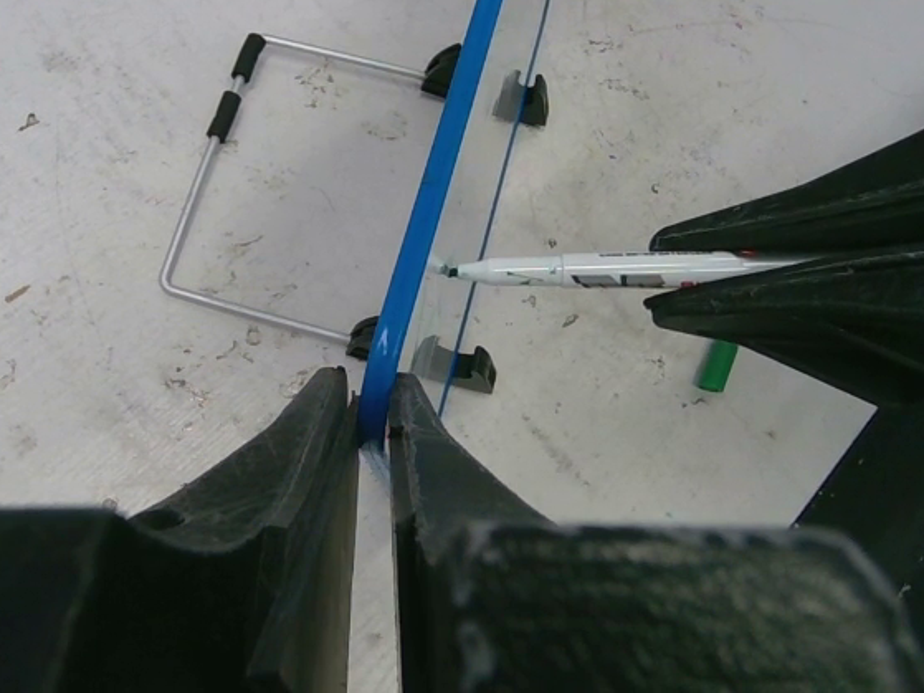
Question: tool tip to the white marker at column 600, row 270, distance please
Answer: The white marker at column 600, row 270 lies roughly 3.3 inches from the fingertips.

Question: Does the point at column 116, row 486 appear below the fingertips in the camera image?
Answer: Yes.

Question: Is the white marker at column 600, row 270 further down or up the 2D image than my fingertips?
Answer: The white marker at column 600, row 270 is further up in the 2D image.

